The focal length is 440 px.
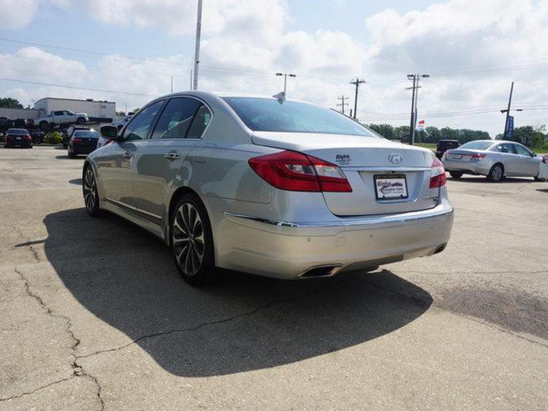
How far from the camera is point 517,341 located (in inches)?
115

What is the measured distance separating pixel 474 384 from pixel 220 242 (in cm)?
182

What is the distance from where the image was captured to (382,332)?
9.79 feet

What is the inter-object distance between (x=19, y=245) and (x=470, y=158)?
14.6m

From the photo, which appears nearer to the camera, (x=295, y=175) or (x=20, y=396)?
(x=20, y=396)

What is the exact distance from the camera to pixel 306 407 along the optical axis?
2135 mm

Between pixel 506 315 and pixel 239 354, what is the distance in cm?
210

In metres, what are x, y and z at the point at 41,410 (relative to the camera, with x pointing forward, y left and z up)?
(2.03, 1.07, -0.94)

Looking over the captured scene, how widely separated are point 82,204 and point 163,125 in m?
3.79

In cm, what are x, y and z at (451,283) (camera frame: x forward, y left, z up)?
(407, -163, -71)

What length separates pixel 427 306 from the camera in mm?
3493

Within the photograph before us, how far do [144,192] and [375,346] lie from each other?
9.03 feet

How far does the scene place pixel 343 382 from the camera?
2.36 meters

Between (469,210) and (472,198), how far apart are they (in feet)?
7.34

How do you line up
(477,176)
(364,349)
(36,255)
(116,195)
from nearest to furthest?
(364,349)
(36,255)
(116,195)
(477,176)

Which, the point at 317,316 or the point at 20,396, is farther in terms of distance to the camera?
the point at 317,316

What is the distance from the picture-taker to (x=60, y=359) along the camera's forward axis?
2471mm

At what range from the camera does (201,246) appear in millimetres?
3510

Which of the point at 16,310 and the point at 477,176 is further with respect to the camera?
the point at 477,176

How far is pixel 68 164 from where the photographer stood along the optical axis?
55.9 ft

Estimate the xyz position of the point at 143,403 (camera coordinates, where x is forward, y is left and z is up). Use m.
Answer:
(2.12, 0.63, -0.95)

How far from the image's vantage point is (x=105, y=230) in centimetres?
563

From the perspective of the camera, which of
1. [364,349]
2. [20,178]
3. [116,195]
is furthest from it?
[20,178]
